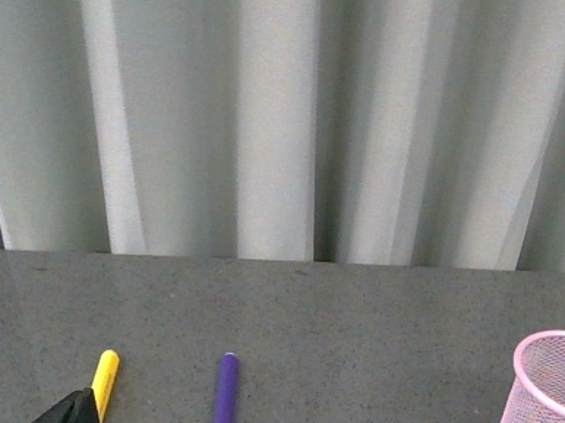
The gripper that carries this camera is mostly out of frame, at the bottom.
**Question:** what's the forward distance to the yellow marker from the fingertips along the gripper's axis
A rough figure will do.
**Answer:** roughly 0.30 metres

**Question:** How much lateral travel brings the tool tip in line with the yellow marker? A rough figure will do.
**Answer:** left by 0.14 metres

